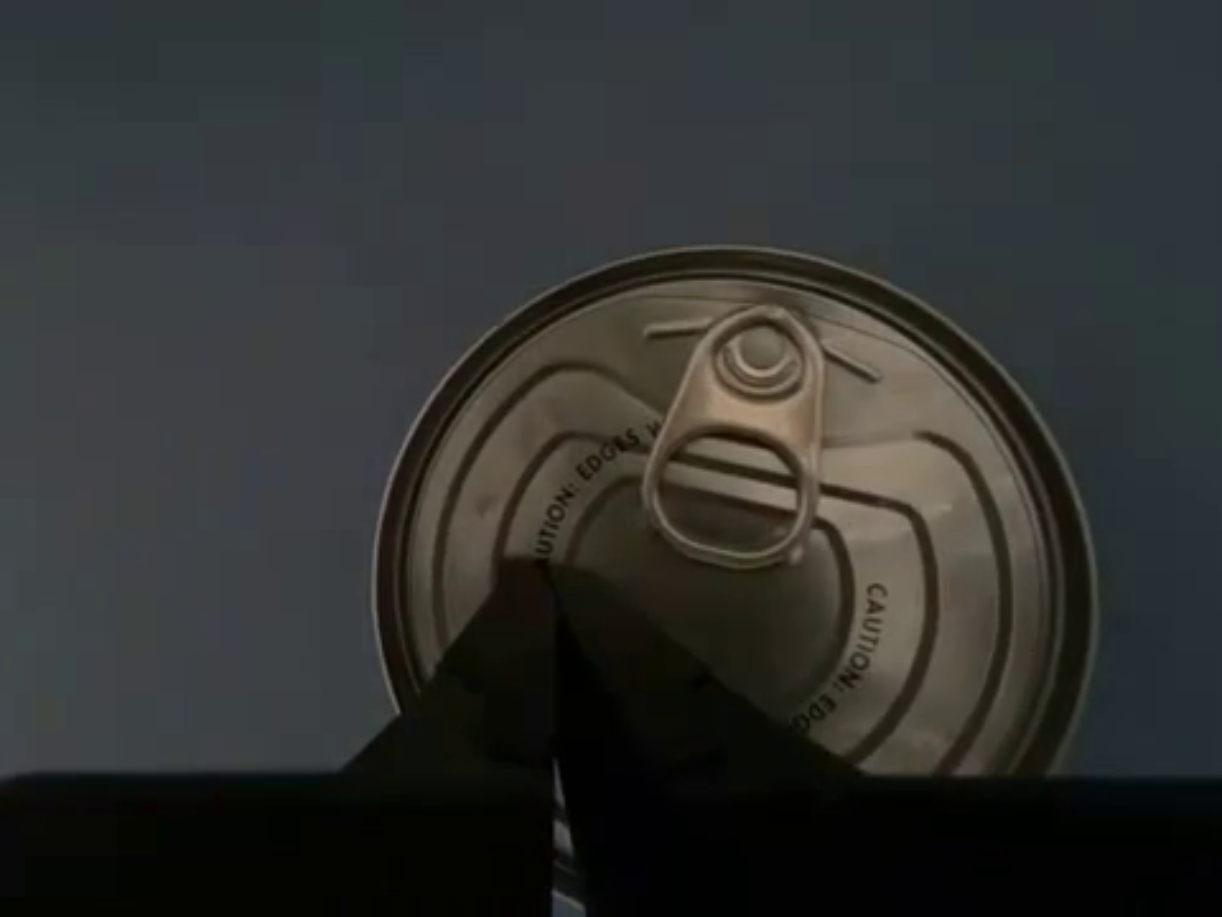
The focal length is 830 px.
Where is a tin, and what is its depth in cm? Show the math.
Location: (910, 645)
Opposite edges: (402, 450), (1090, 549)
Size in pixels = sqrt((1090 - 402)**2 + (549 - 450)**2) = 695 px
Real size ~ 9.8 cm
Depth = focal length * real size / size in pixels = 830 * 9.8 / 695 = 11.7 cm
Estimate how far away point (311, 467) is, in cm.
14.2
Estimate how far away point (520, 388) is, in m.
0.122
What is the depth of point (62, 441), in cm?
15.2
